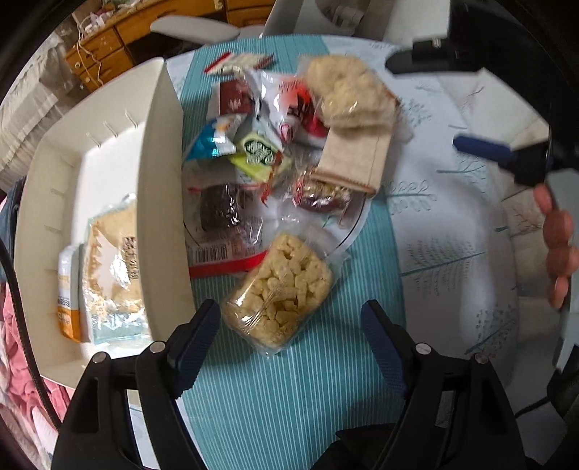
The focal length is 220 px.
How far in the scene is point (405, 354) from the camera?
0.231ft

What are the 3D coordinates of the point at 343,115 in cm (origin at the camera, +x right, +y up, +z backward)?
(4.4, 10.3, -15.3)

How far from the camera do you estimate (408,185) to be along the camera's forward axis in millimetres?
221

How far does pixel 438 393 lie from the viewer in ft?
0.161

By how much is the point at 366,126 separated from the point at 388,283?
5.95 inches

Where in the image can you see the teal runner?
(290, 398)

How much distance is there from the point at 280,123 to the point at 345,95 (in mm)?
63

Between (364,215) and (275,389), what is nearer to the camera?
(275,389)

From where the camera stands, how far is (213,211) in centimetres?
19.8

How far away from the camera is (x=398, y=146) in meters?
0.230

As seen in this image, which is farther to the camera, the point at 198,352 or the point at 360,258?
the point at 360,258

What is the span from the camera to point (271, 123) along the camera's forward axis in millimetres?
180

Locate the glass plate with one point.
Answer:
(356, 226)

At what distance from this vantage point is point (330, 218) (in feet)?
0.692

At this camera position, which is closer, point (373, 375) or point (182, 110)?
point (373, 375)

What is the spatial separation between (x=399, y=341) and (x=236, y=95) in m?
0.288

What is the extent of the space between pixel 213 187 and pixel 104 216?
13.4cm

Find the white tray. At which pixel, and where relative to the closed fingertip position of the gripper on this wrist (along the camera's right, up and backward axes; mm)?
(109, 163), offset (-250, 149, -90)

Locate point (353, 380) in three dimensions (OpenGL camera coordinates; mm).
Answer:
(64, -133, -182)

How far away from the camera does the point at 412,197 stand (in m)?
0.218
